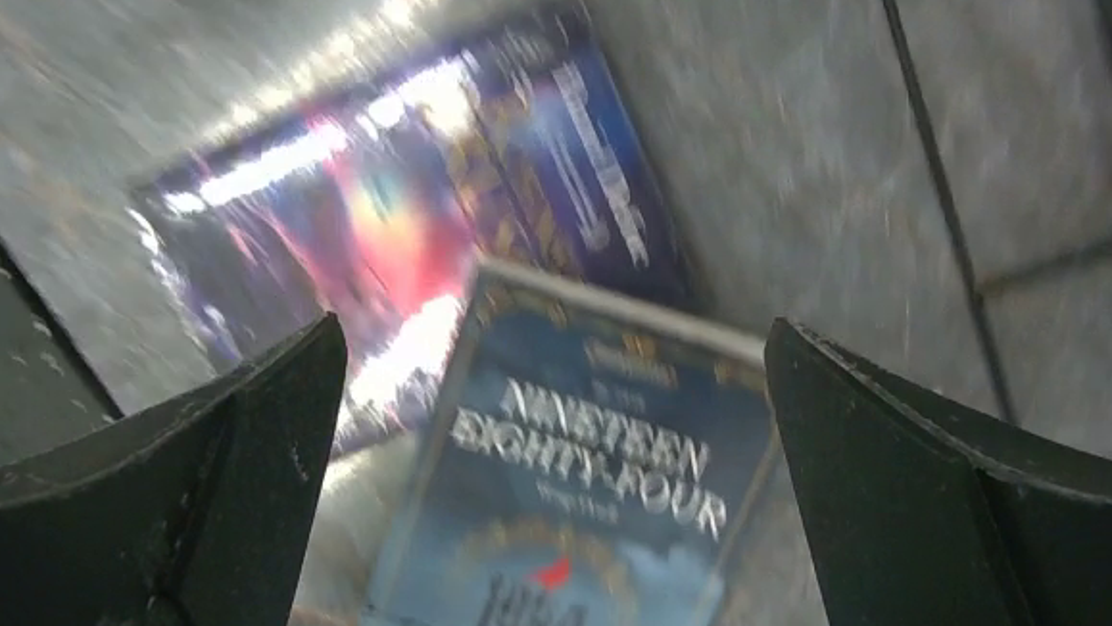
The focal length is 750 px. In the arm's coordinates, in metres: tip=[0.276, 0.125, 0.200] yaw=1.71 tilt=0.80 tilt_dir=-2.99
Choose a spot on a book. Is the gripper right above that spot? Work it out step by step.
Book: pixel (600, 448)
Where the gripper would land: (564, 260)
Error right in the picture ~ 0.014 m
Error up in the picture ~ -0.079 m
Picture right, in the arm's axes = (cos(yaw), sin(yaw)) = (cos(1.71), sin(1.71)) = (-0.139, 0.990)
Picture up, in the arm's axes = (-sin(yaw), cos(yaw)) = (-0.990, -0.139)
Move = error right * picture right + error up * picture up = 0.014 * (-0.139, 0.990) + (-0.079) * (-0.990, -0.139) = (0.076, 0.025) m
Target = tip + move = (0.276, 0.125) + (0.076, 0.025) = (0.352, 0.150) m
Length of the move = sqrt(0.076**2 + 0.025**2) = 0.080 m
Lined up (within 0.02 m)? 0.080 >= 0.02, so no
